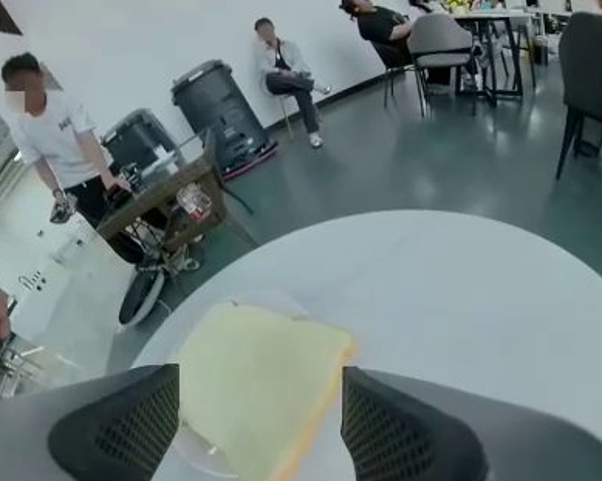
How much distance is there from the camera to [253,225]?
5.058 feet

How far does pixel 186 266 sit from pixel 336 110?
2445 mm

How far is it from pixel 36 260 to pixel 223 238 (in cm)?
612.2

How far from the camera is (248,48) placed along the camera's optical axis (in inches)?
84.46

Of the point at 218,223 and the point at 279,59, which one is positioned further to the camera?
the point at 279,59

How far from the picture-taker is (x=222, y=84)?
172.7 centimetres

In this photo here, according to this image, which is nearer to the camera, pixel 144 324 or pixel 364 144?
pixel 144 324

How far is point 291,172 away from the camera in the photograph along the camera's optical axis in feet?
6.22

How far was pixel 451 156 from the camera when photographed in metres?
1.40

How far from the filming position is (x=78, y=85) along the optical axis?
60.48 inches

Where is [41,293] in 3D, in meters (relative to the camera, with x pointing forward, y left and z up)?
(2.337, 4.215, -0.835)

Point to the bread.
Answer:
[259,388]

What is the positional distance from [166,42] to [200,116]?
3.518ft

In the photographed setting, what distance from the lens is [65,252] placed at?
4.06 meters

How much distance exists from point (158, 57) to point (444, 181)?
9.099 ft

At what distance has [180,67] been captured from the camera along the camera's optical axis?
195.2 centimetres

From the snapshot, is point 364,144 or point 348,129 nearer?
point 364,144

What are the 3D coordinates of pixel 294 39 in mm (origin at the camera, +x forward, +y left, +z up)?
(2293, -33, 2332)
